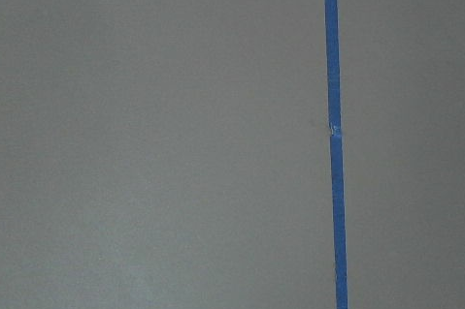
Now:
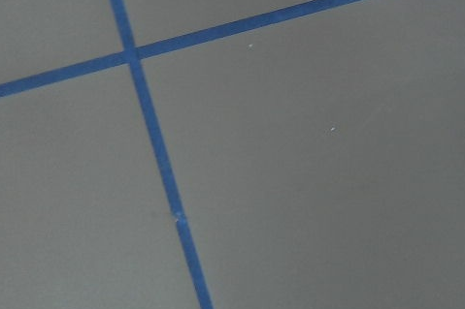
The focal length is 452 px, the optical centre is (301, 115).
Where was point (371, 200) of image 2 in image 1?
out of view
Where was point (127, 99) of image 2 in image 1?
[314, 5]
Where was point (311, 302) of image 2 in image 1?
[436, 242]
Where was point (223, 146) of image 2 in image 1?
[393, 73]
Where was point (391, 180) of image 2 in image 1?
out of view
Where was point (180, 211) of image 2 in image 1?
[337, 125]
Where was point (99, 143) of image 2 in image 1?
[277, 43]
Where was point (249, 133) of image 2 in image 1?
[421, 65]
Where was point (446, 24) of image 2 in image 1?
out of view
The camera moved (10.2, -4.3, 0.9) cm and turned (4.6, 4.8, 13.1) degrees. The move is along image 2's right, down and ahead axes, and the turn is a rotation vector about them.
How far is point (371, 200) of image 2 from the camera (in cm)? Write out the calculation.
In image 1: out of view, so can't triangulate
Depth ≈ 38.1 cm
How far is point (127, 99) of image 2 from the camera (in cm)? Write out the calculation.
In image 1: (314, 5)
Lens distortion: small
Corrected for the turn = (314, 5) rotated by (-4.6, -4.8, -13.1) degrees = (256, 46)
Shift in x = 256 - 127 = 129 px
Pixels from centre = 256 - 301 = -45 px
Depth = (focal length * move right - pixels from centre * move ahead) / shift = (452 * 10.2 - (-45) * 0.9) / 129 = (4610.4 - (-40.5)) / 129 = 4650.9 / 129 = 36.1 cm
